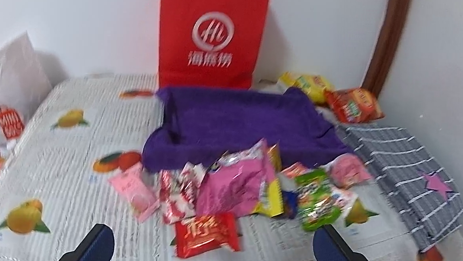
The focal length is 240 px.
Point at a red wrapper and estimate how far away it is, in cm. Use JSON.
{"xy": [199, 235], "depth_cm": 26.0}
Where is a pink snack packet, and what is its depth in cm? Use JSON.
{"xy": [129, 185], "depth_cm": 29.0}
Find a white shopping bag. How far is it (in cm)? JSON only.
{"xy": [10, 81], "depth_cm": 40.0}
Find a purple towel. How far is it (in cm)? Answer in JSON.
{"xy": [206, 124], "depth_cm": 45.7}
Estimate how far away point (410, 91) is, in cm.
55.7
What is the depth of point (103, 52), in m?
0.555
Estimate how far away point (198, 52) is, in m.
0.491
